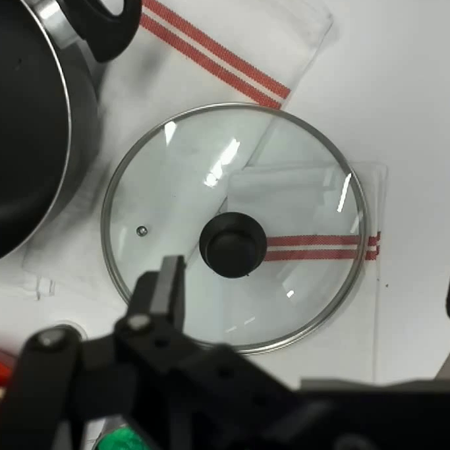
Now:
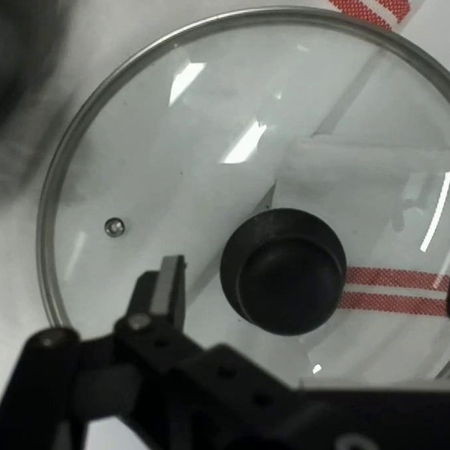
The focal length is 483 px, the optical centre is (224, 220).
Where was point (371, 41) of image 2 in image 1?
[269, 113]
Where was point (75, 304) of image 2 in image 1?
[126, 273]
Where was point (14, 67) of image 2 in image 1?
[83, 163]
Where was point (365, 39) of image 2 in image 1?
[266, 112]
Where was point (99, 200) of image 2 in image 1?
[131, 217]
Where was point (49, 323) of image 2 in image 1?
[114, 285]
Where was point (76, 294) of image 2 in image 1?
[126, 268]
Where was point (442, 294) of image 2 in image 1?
[332, 247]
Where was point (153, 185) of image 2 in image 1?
[160, 205]
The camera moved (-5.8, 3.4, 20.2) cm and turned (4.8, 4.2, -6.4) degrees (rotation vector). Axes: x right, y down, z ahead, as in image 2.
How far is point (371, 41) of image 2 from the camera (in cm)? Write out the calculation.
Same point in image 1: (269, 113)
Lens distortion: small
With the camera's turn undone = (269, 113) rotated by (-4.8, -4.2, 6.4) degrees = (242, 159)
Parallax in x = 242 − 371 = -129 px
Pixels from centre = 242 − 224 = 18 px
Depth = (focal length × move right − pixels from centre × move ahead) / parallax = (483 × (-5.8) − 18 × 20.2) / (-129) = (-2801.4 − 363.6) / (-129) = -3165 / (-129) = 24.5 cm
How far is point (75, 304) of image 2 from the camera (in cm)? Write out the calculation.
Same point in image 1: (126, 273)
Lens distortion: small
With the camera's turn undone = (126, 273) rotated by (-4.8, -4.2, 6.4) degrees = (79, 302)
Parallax in x = 79 − 75 = 4 px, too small to triangulate
Depth by eye ≈ 26.7 cm
